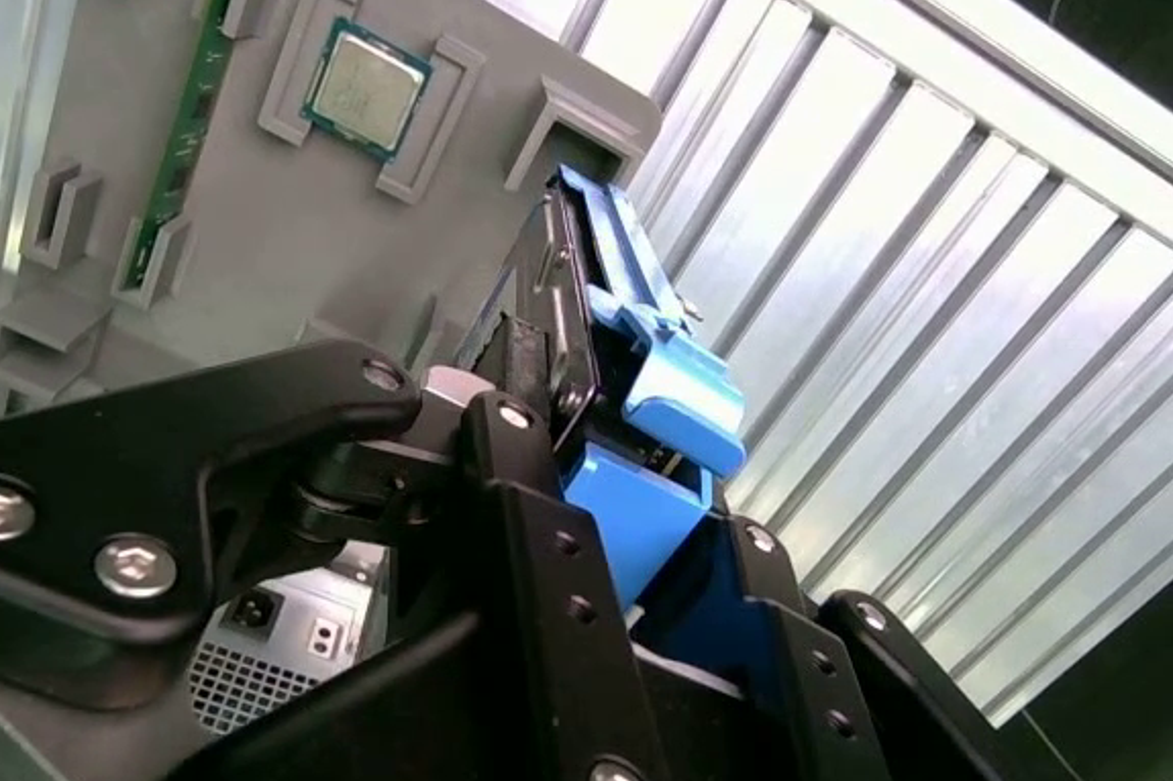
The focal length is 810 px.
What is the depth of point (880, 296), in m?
0.351
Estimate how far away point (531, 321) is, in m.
0.185
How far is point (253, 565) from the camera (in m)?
0.101
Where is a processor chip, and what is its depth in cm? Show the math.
Position in the image: (366, 92)
Edge pixels: (318, 66), (411, 113)
Apparent size = √((411 - 318)² + (113 - 66)²) = 104 px
Physical size ≈ 3.6 cm
Distance = focal length × physical size / apparent size = 810 × 3.6 / 104 = 28.0 cm
